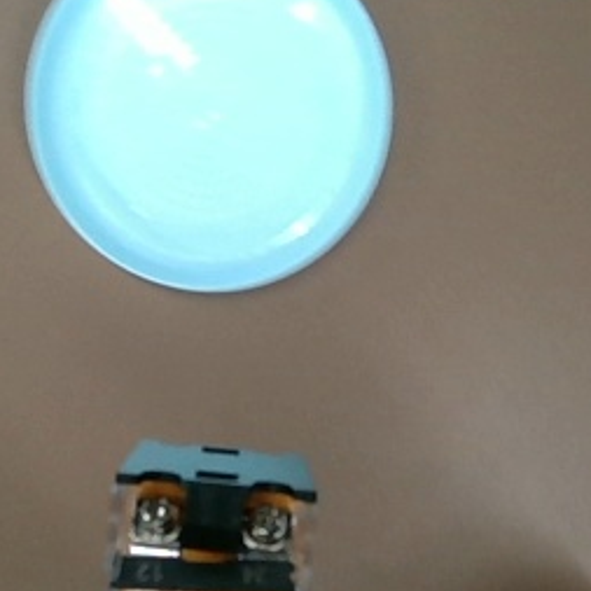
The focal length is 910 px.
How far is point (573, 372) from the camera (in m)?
0.53
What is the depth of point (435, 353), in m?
0.52
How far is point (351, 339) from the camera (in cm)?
51.9
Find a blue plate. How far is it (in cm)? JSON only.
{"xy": [209, 96], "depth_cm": 47.9}
